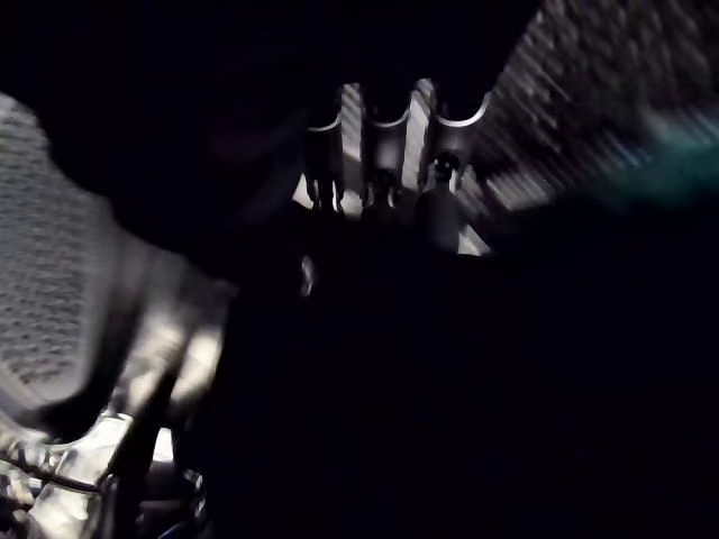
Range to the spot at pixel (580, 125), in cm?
12.8 cm
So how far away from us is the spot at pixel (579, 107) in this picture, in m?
0.126 m
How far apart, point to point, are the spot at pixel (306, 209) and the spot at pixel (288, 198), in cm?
4.3 cm
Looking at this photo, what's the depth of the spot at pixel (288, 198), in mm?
131 mm
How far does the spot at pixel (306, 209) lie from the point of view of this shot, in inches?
6.9 in
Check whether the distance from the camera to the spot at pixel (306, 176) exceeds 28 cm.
no
